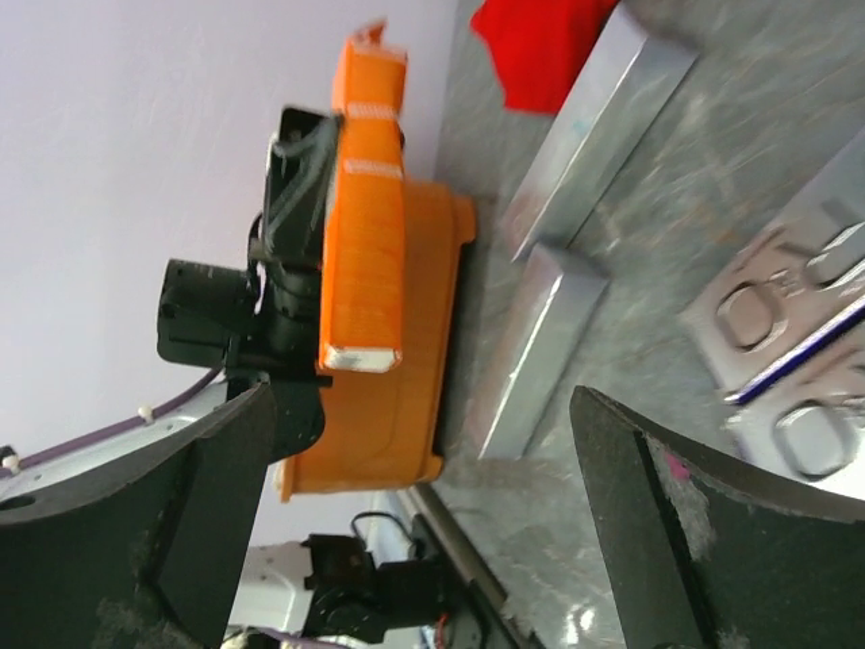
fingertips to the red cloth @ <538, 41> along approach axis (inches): 13.8
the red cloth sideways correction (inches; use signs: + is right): 3.5
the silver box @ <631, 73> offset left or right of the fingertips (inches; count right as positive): 4.5
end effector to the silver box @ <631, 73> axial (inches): 8.3
